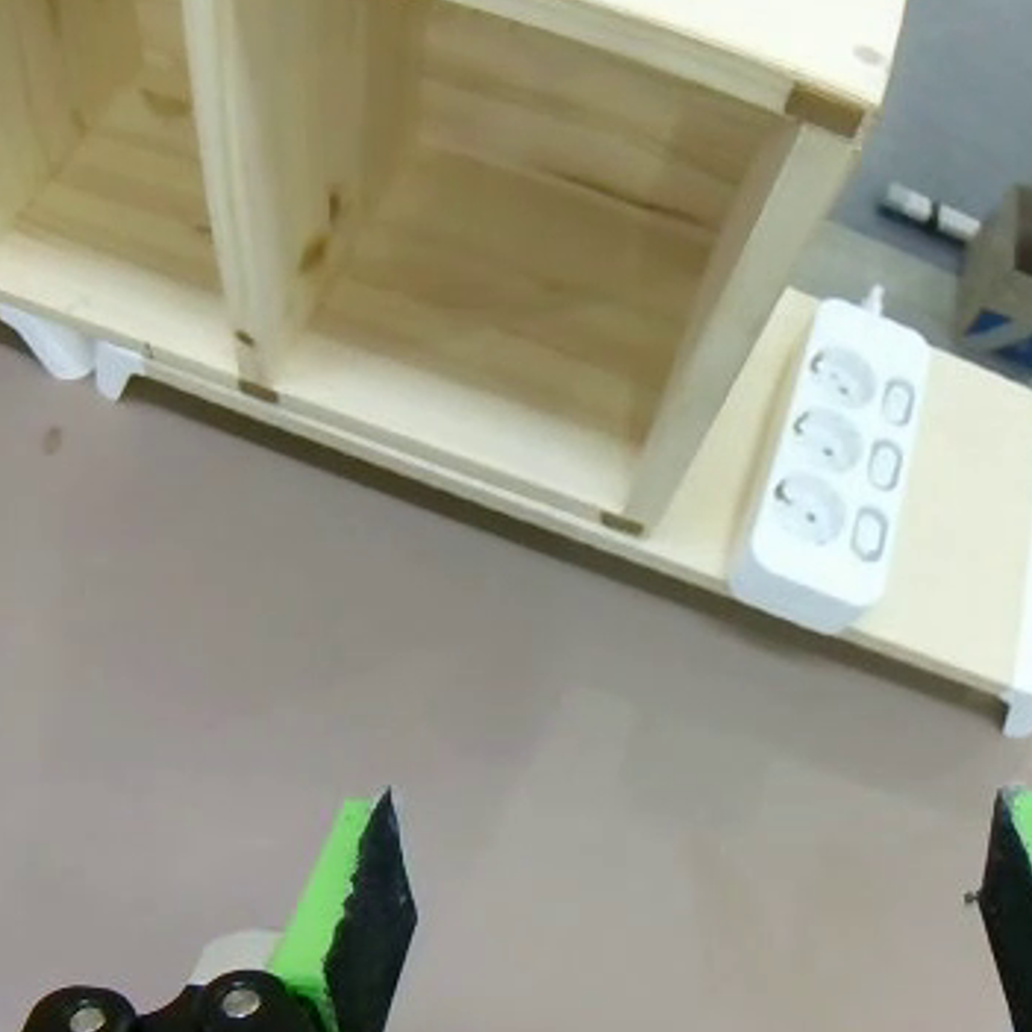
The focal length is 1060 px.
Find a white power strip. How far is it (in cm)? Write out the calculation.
Location: (827, 510)
Edges: (777, 437), (906, 478)
Size in pixels = sqrt((906 - 777)**2 + (478 - 437)**2) = 135 px
Real size ~ 7.0 cm
Distance = focal length * real size / size in pixels = 1060 * 7.0 / 135 = 55.0 cm
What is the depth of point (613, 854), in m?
0.50
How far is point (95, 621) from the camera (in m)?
0.48
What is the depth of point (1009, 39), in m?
2.48
